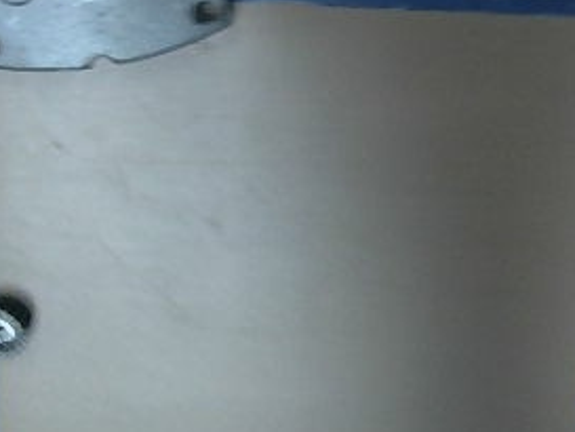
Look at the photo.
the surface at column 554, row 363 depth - 377 millimetres
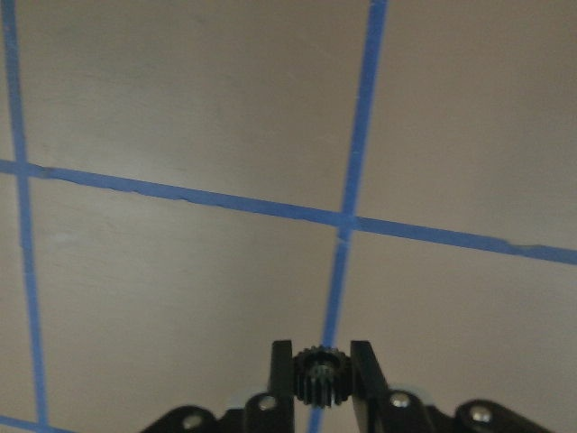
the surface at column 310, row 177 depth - 285 millimetres
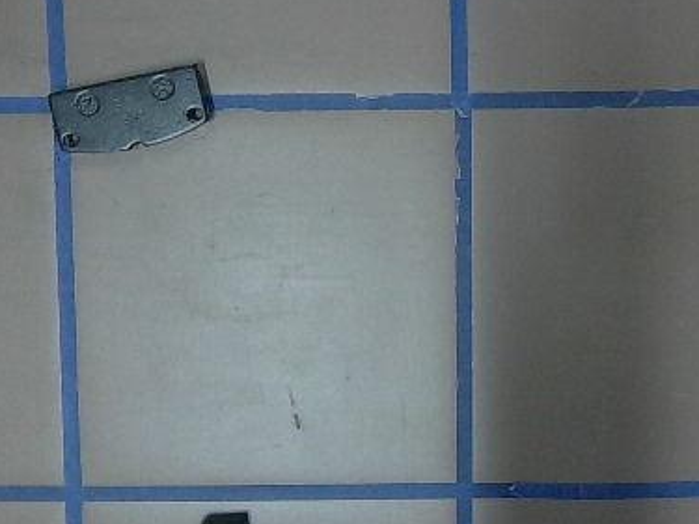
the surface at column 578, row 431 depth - 525 millimetres
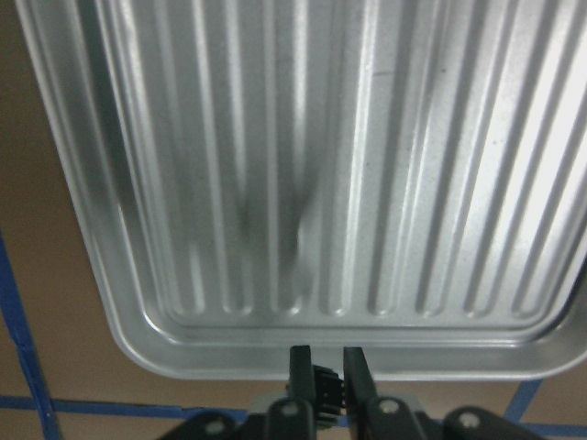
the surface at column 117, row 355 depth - 193 millimetres
